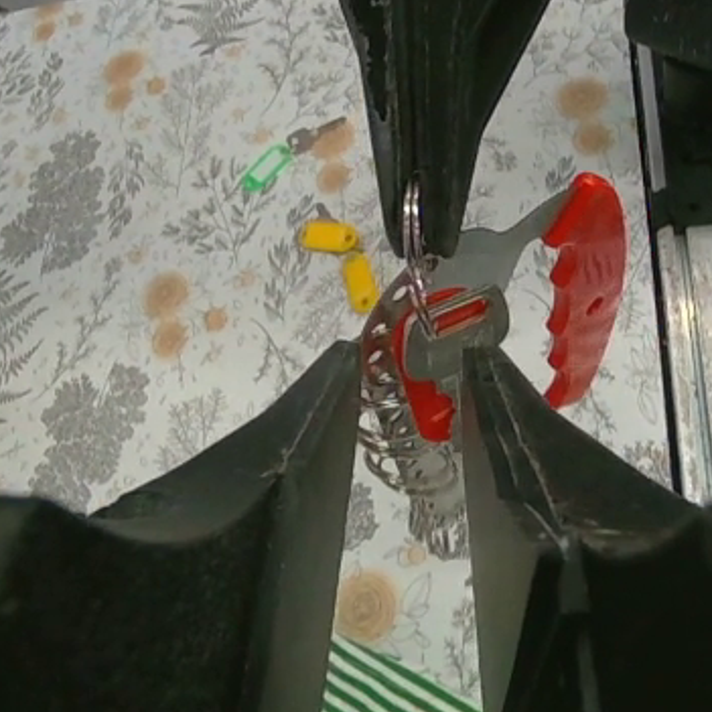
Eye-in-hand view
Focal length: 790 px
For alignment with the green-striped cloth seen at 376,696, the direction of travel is left.
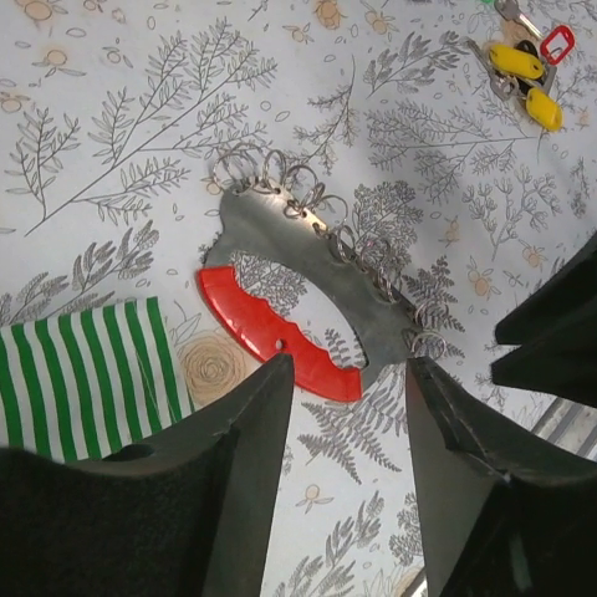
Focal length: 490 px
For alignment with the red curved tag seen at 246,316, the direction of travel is left.
